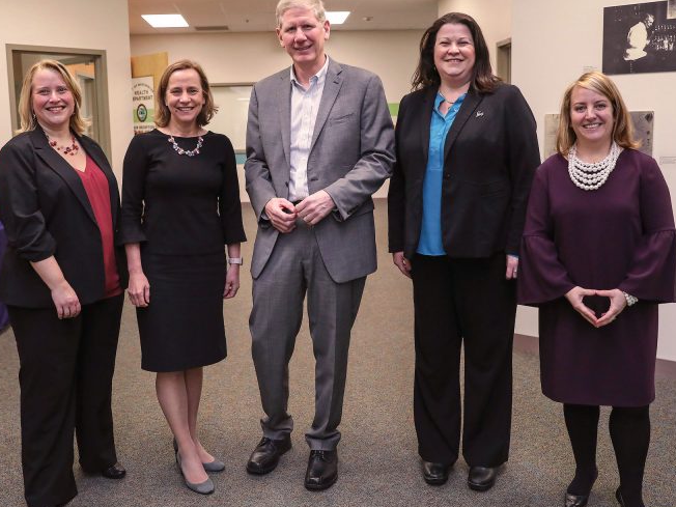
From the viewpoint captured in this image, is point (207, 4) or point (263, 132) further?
point (207, 4)

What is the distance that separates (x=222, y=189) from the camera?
2702 mm

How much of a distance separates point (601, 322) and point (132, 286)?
1523 mm

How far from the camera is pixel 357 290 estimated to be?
274 cm

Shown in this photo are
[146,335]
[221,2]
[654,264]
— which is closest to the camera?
[654,264]

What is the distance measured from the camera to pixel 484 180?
250 cm

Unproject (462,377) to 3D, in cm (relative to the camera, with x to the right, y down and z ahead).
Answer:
(67, 67, 400)

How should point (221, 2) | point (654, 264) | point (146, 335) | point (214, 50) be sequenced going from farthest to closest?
1. point (214, 50)
2. point (221, 2)
3. point (146, 335)
4. point (654, 264)

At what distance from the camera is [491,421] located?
2685 mm

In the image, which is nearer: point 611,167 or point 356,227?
point 611,167

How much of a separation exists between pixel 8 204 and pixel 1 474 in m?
1.17

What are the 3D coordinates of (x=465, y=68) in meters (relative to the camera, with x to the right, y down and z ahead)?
(0.42, -0.62, 2.51)

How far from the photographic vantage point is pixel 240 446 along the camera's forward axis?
308cm

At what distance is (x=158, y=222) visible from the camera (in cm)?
255

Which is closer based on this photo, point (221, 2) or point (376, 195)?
point (221, 2)

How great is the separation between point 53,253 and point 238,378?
1.83 meters

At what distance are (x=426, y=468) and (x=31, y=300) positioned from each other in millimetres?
1484

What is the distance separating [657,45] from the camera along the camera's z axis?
3806mm

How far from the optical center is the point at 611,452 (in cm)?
293

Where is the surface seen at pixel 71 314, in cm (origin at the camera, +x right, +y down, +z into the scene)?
(-85, 19, 238)

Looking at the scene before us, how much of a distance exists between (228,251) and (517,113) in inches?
45.0

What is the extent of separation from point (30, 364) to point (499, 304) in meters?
1.56

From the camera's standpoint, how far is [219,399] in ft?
12.1
